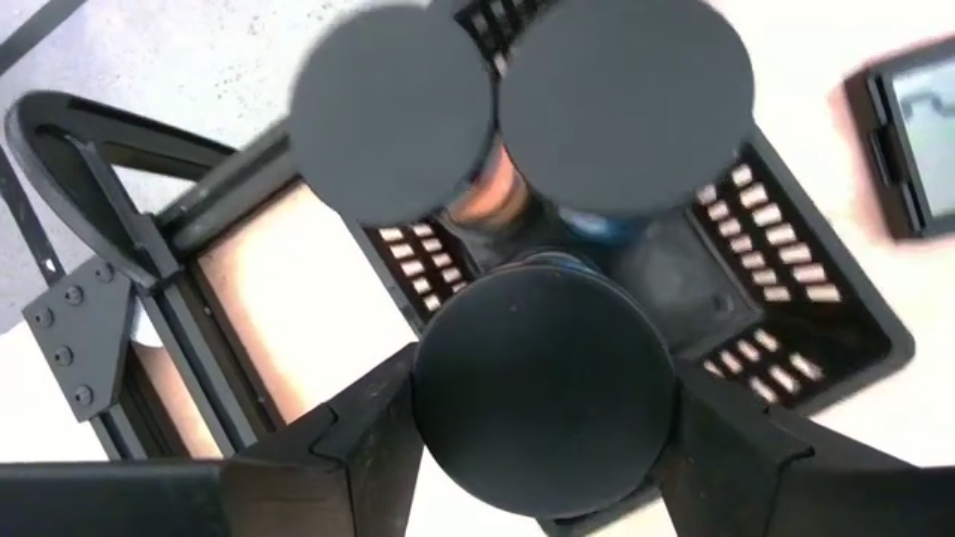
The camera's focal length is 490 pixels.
If you stood opposite the camera facing the lens, which side is the black round roll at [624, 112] on, right or left? left
Would the black round roll appear on the left or right if this photo were shown unmirrored? right
